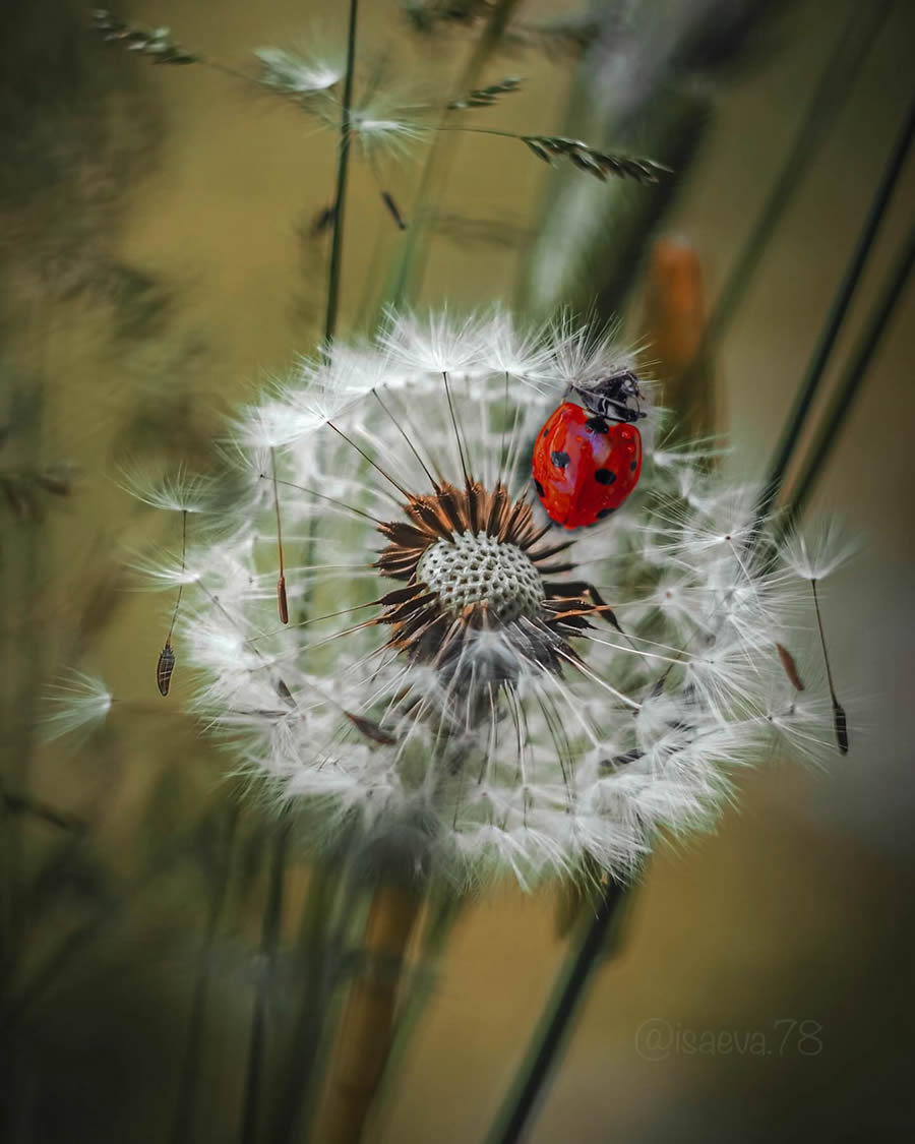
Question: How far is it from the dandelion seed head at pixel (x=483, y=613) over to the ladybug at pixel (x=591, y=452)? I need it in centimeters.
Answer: Approx. 1.1 centimeters.

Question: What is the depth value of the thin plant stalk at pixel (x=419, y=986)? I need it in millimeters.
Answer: Approx. 75 millimeters.

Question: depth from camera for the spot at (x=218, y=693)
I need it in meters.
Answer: Approx. 0.072 meters.

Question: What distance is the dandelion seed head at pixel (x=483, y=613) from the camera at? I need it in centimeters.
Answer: Approx. 6.8 centimeters.

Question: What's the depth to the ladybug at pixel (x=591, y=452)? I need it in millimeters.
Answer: Approx. 71 millimeters.

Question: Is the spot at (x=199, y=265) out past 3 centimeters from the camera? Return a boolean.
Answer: True

